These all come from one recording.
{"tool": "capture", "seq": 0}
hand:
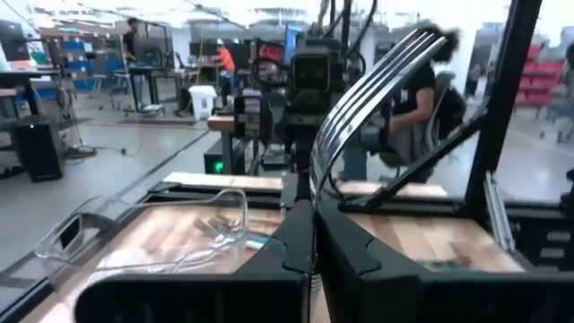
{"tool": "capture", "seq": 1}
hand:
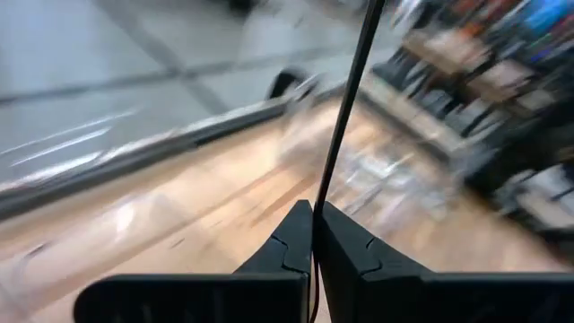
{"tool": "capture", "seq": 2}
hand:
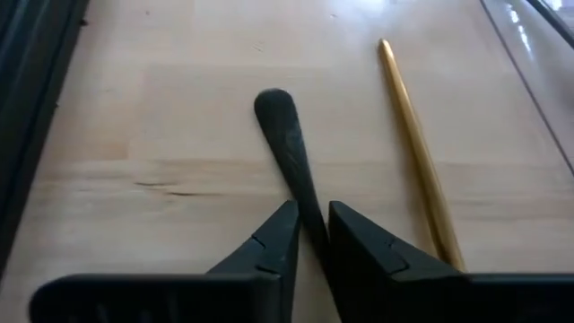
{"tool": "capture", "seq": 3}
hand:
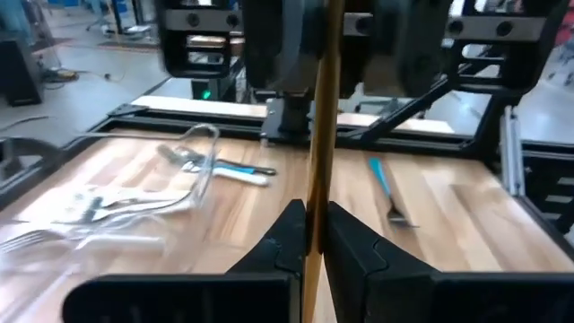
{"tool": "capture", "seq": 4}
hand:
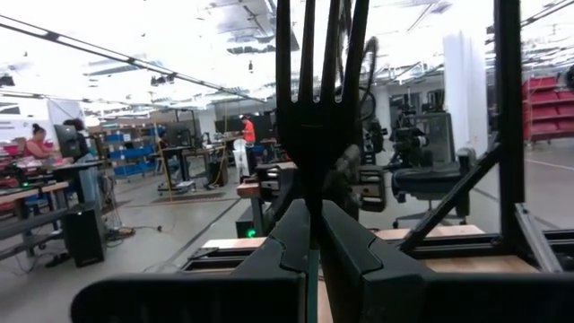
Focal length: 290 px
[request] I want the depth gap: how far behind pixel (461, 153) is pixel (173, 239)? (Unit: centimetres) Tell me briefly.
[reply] By about 75 centimeters.
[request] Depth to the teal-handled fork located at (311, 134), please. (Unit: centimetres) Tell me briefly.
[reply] About 9 centimeters from the camera.
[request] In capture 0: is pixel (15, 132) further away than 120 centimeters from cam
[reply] yes
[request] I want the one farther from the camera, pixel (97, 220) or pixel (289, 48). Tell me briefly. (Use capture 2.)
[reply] Pixel (289, 48) is deeper.
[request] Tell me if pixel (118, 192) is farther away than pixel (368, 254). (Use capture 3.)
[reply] yes
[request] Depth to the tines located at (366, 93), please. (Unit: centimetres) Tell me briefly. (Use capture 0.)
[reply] Its depth is about 10 centimeters.
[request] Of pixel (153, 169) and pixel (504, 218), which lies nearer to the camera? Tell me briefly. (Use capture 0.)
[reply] Going with pixel (504, 218).
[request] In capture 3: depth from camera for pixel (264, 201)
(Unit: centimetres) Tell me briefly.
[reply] I'd estimate 42 centimeters.
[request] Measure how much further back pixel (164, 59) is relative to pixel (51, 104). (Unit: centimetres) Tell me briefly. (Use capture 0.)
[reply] 99 centimeters.
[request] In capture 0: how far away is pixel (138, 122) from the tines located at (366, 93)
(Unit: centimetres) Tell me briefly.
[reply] roughly 571 centimeters
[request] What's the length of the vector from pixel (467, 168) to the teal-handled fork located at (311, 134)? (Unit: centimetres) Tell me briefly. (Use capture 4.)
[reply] ~293 centimeters
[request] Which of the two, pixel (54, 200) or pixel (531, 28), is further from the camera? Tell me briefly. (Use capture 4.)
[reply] Pixel (531, 28) is farther.
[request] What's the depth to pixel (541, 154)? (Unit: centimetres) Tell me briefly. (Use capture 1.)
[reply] Its depth is about 51 centimeters.
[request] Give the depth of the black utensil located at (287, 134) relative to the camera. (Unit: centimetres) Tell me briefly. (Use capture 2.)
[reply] The black utensil located at (287, 134) sits about 12 centimeters away.
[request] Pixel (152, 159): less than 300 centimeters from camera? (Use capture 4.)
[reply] no
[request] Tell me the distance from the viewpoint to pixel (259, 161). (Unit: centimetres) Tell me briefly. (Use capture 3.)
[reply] The depth is 51 centimeters.
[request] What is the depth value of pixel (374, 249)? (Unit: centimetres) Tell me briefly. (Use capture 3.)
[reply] Its depth is about 7 centimeters.
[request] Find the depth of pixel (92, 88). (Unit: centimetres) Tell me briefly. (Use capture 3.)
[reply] I'd say 316 centimeters.
